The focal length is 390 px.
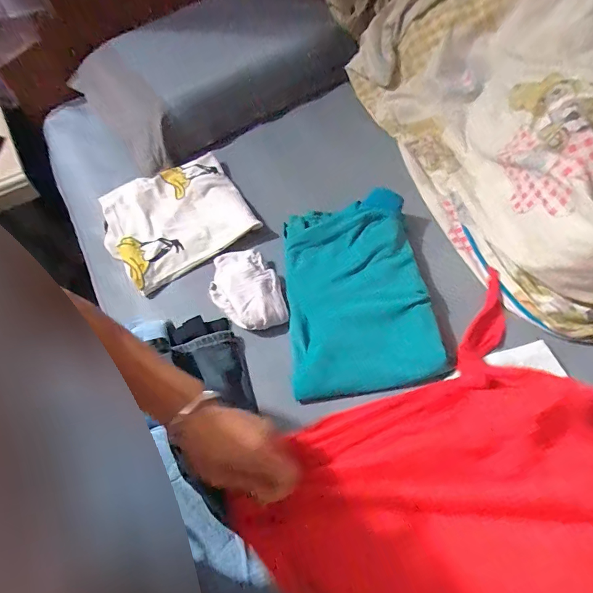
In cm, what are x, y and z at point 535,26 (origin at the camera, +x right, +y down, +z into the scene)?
(38.1, -42.9, 62.4)

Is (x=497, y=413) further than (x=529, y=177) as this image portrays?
No

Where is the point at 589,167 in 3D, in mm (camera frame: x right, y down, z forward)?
(373, -164, 499)

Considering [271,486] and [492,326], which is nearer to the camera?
[271,486]

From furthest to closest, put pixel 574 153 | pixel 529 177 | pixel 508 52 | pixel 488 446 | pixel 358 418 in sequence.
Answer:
pixel 508 52
pixel 529 177
pixel 574 153
pixel 358 418
pixel 488 446

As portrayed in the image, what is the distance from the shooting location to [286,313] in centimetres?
60.8

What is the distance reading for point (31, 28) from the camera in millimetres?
793

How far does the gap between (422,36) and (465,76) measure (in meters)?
0.117

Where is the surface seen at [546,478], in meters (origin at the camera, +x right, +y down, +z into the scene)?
(0.231, 0.168, 0.363)

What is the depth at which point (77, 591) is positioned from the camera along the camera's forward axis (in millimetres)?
412

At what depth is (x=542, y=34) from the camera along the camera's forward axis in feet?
2.033

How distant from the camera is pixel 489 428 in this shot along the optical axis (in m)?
0.422

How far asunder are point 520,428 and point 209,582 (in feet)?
1.218

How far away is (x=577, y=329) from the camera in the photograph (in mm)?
556

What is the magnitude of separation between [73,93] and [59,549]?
102.9 cm

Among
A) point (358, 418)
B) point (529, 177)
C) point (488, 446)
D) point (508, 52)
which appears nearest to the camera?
point (488, 446)

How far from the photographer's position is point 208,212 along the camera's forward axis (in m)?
0.700

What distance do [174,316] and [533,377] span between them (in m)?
0.518

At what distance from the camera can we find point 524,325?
57.8cm

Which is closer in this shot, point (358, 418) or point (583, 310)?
point (358, 418)

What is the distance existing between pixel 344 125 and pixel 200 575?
0.930 meters

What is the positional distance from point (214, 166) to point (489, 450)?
658 mm

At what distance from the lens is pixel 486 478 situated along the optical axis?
0.374m
